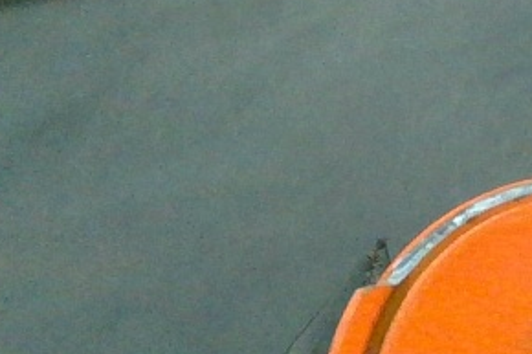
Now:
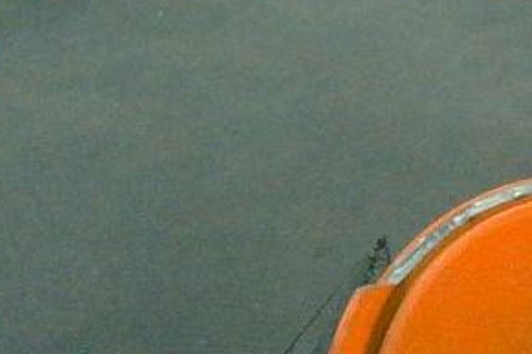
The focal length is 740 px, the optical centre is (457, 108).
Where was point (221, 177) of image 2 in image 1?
[245, 327]
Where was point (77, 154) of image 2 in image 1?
[93, 325]
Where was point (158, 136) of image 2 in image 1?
[174, 286]
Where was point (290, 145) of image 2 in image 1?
[313, 273]
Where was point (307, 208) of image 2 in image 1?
hidden
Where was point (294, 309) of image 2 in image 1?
out of view
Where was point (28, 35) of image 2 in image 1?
[28, 183]
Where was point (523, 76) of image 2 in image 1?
out of view
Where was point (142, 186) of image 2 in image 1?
out of view
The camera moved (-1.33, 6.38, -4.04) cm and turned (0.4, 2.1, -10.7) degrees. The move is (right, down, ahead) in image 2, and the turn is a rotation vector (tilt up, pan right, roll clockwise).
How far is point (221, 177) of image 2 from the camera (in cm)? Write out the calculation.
In image 1: (245, 327)
Lens distortion: small
With the camera's turn undone = (245, 327) rotated by (-0.4, -2.1, 10.7) degrees = (177, 289)
Parallax in y = 289 − 177 = 112 px
Pixels from centre = 289 − 108 = 181 px
Depth = (focal length × move down − pixels from centre × move ahead) / parallax = (740 × 6.38 − 181 × (-4.04)) / 112 = (4721.2 − (-731.24)) / 112 = 5452.44 / 112 = 48.7 cm
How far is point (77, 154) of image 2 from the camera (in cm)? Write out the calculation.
In image 1: (93, 325)
Lens distortion: small
With the camera's turn undone = (93, 325) rotated by (-0.4, -2.1, 10.7) degrees = (23, 259)
Parallax in y = 259 − 154 = 105 px
Pixels from centre = 259 − 108 = 151 px
Depth = (focal length × move down − pixels from centre × move ahead) / parallax = (740 × 6.38 − 151 × (-4.04)) / 105 = (4721.2 − (-610.04)) / 105 = 5331.24 / 105 = 50.8 cm
